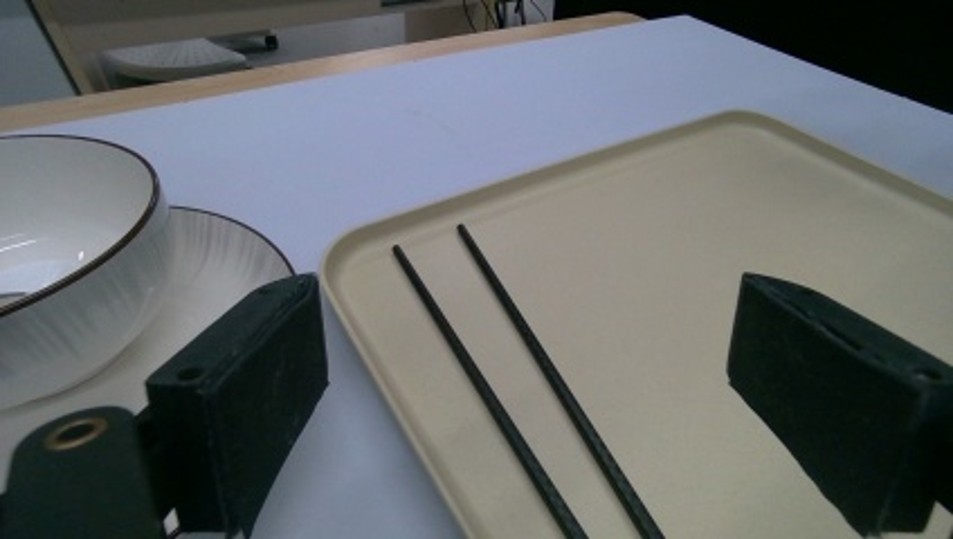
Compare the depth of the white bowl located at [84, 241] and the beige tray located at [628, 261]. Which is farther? The beige tray
